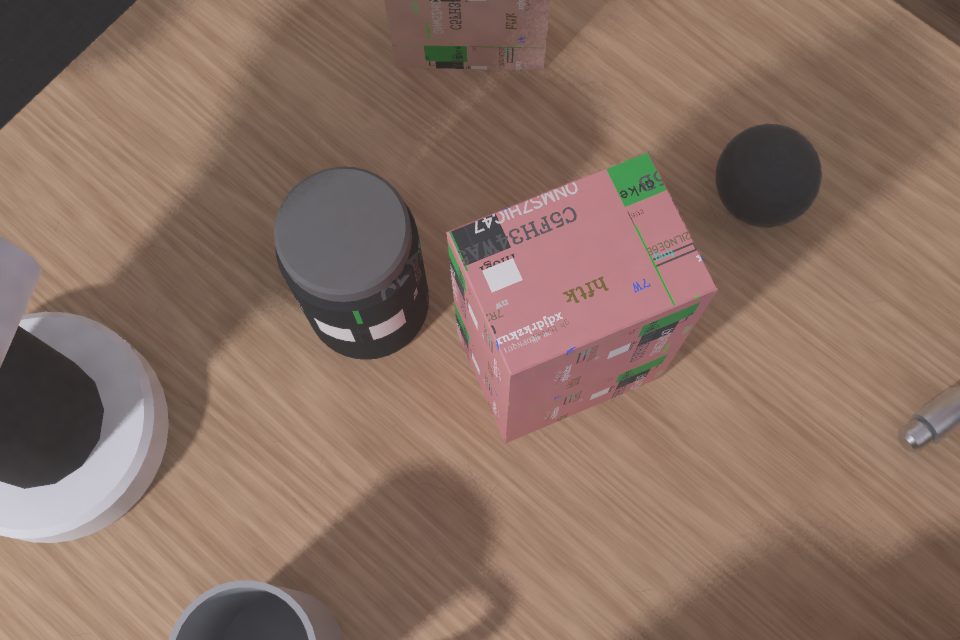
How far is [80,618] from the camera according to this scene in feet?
1.923

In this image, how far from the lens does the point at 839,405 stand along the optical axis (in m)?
0.613

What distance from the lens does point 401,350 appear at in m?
0.623

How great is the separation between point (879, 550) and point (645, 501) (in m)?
0.124

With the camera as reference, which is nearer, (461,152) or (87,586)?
(87,586)

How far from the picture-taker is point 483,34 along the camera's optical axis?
630 millimetres

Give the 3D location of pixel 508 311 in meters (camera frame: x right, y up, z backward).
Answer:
(0.012, 0.003, -0.457)

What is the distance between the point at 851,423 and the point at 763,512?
70 mm

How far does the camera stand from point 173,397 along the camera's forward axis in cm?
61.7

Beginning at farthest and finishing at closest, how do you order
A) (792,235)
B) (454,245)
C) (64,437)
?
(792,235), (64,437), (454,245)

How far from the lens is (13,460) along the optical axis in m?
0.512

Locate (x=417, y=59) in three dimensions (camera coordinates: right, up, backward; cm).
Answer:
(-3.7, 15.2, -65.9)

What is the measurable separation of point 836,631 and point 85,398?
398 mm

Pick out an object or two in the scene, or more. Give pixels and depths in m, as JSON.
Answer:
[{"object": "ball", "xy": [768, 175], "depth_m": 0.591}, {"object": "box", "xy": [576, 294], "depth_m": 0.459}]

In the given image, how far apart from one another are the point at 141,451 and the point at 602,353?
9.80 inches

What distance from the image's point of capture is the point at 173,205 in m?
0.648

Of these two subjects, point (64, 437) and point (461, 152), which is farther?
point (461, 152)

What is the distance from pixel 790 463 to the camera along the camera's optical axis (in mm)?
604
